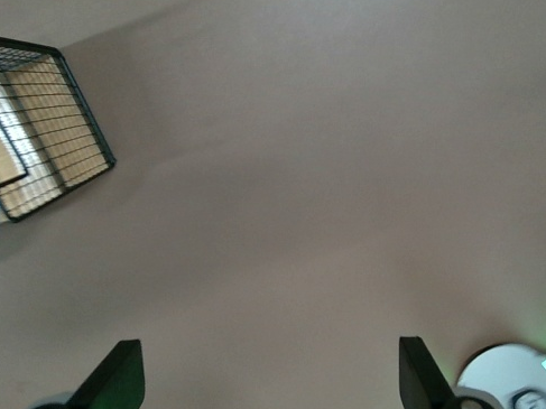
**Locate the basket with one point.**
(x=45, y=135)

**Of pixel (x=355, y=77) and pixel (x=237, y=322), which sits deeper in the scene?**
Pixel (x=237, y=322)

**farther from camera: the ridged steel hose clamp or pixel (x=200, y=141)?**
No ridged steel hose clamp in this image

